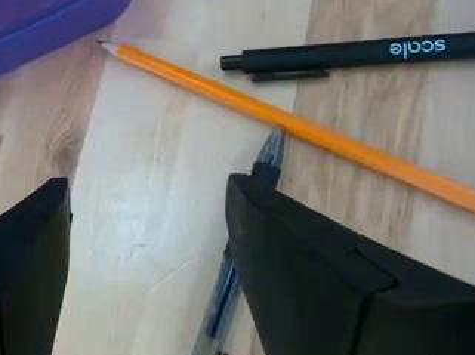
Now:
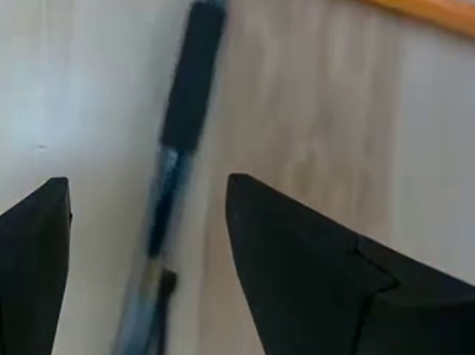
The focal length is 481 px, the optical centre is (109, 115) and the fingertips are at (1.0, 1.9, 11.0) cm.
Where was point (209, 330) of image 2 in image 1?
out of view
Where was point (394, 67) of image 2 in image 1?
[405, 224]
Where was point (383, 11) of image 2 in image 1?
[398, 183]
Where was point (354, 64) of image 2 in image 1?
[374, 216]
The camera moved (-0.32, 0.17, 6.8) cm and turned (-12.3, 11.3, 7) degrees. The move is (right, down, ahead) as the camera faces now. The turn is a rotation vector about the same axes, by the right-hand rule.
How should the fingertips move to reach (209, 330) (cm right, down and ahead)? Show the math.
In image 1: out of view, so can't triangulate
Depth by eye ≈ 13.3 cm
Right of the camera = (x − centre x) × depth / focal length = (209 − 109) × 13.3 / 481 = 2.8 cm
Down from the camera = (y − centre y) × depth / focal length = (330 − 115) × 13.3 / 481 = 5.9 cm
From the fingertips = (right, down, depth) − fingertips = (2.8, 5.9, 13.3) − (1.0, 1.9, 11.0) = (1.8, 4.0, 2.3) cm
Between the fingers? no
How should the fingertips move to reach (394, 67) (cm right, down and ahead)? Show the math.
In image 1: (405, 224)
Lens distortion: small
Corrected for the turn = (405, 224) rotated by (12.3, -11.3, -7) degrees = (287, 87)
Disparity in x = 287 − 394 = -107 px
Pixels from centre = 287 − 109 = 178 px
Depth = (focal length × move right − pixels from centre × move ahead) / disparity = (481 × (-0.32) − 178 × 6.8) / (-107) = (-153.92 − 1210.4) / (-107) = -1364.32 / (-107) = 12.8 cm
Right of the camera = (x − centre x) × depth / focal length = (394 − 109) × 12.8 / 481 = 7.6 cm
Down from the camera = (y − centre y) × depth / focal length = (67 − 115) × 12.8 / 481 = -1.3 cm
From the fingertips = (right, down, depth) − fingertips = (7.6, -1.3, 12.8) − (1.0, 1.9, 11.0) = (6.6, -3.2, 1.8) cm
Between the fingers? no
